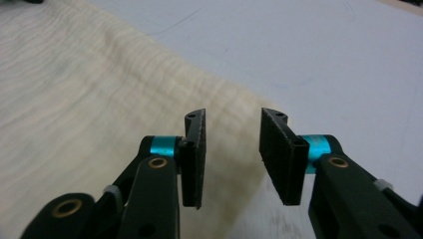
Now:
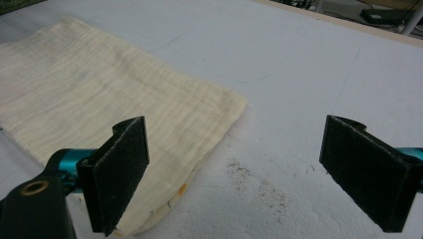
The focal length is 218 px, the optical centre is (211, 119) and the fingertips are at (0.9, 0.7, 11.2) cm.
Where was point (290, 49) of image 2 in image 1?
[339, 40]
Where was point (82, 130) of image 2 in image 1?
[58, 160]
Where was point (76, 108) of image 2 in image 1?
[50, 121]
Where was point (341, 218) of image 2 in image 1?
out of view
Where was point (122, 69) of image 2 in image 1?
[114, 58]
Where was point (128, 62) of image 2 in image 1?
[121, 47]
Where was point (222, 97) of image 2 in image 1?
[256, 109]
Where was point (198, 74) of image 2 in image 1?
[219, 70]
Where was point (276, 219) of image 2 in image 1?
out of view
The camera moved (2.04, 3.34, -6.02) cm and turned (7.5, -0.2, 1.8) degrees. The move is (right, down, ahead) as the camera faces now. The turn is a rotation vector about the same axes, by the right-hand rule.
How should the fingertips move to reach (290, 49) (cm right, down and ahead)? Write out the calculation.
Match in image 1: (339, 40)
Lens distortion: small
With the camera's turn undone = (339, 40) rotated by (-7.5, 0.2, -1.8) degrees = (333, 67)
Disparity in x = 333 − 290 = 43 px
Pixels from centre = 333 − 211 = 122 px
Depth = (focal length × move right − pixels from centre × move ahead) / disparity = (218 × 2.04 − 122 × (-6.02)) / 43 = (444.72 − (-734.44)) / 43 = 1179.16 / 43 = 27.4 cm
Right of the camera ≈ 10.1 cm
Down from the camera ≈ -8.9 cm
From the fingertips = (right, down, depth) − fingertips = (10.1, -8.9, 27.4) − (0.9, 0.7, 11.2) = (9.2, -9.6, 16.2) cm
Between the fingers? no
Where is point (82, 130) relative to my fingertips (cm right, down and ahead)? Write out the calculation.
Match in image 1: (58, 160)
Lens distortion: small
With the camera's turn undone = (58, 160) rotated by (-7.5, 0.2, -1.8) degrees = (56, 195)
Disparity in y = 195 − 130 = 65 px
Pixels from centre = 195 − 119 = 76 px
Depth = (focal length × move down − pixels from centre × move ahead) / disparity = (218 × 3.34 − 76 × (-6.02)) / 65 = (728.12 − (-457.52)) / 65 = 1185.64 / 65 = 18.2 cm
Right of the camera = (x − centre x) × depth / focal length = (82 − 211) × 18.2 / 218 = -10.8 cm
Down from the camera = (y − centre y) × depth / focal length = (130 − 119) × 18.2 / 218 = 0.9 cm
From the fingertips = (right, down, depth) − fingertips = (-10.8, 0.9, 18.2) − (0.9, 0.7, 11.2) = (-11.7, 0.2, 7.0) cm
Between the fingers? no
